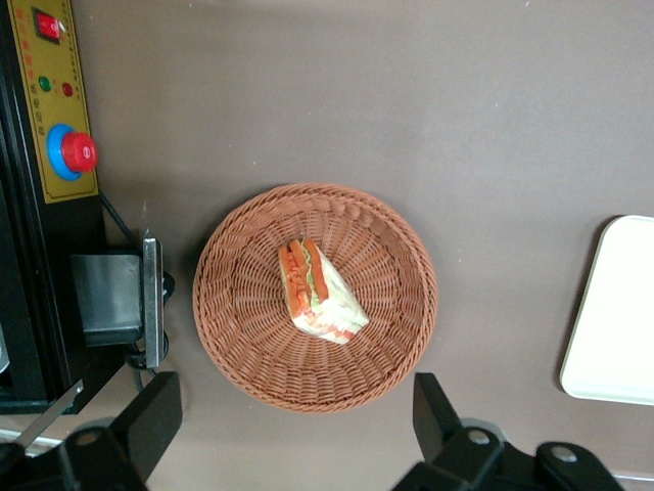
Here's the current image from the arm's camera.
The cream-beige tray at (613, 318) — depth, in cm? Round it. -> 54 cm
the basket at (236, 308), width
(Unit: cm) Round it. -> 29 cm
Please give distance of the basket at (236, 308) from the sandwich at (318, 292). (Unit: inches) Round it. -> 6 in
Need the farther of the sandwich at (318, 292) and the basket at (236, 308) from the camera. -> The basket
